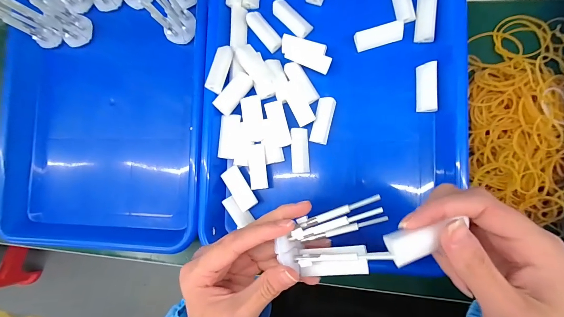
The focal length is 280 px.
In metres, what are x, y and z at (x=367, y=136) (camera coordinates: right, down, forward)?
(0.088, -0.023, 0.292)

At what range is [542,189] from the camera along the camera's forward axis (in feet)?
0.834

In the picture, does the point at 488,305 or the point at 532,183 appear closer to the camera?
the point at 488,305

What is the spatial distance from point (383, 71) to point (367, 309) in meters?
0.254

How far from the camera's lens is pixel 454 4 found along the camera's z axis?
0.868ft

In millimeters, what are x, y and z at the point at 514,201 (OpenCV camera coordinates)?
(211, 39, 257)

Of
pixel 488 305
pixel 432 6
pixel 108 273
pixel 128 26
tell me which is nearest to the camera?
pixel 488 305

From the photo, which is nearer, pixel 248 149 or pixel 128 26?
pixel 248 149

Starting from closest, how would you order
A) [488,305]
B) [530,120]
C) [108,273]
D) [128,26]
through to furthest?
[488,305] < [530,120] < [128,26] < [108,273]

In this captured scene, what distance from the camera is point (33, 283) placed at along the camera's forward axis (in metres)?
1.158

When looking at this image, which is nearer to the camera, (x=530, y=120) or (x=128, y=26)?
(x=530, y=120)

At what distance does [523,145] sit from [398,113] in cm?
10.7

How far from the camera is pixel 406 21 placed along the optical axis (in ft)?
0.930

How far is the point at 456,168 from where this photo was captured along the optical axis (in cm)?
25.3

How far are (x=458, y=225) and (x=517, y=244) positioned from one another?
34mm

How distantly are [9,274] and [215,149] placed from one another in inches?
51.06

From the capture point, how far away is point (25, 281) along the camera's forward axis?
44.62 inches

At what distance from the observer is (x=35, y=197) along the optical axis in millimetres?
347

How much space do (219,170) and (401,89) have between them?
20.5 cm

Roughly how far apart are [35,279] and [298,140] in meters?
1.447

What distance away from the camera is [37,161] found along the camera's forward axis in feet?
1.154

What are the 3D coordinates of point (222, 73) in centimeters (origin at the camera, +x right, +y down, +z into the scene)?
(-6.0, -8.6, 28.6)

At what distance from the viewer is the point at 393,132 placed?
0.944 feet
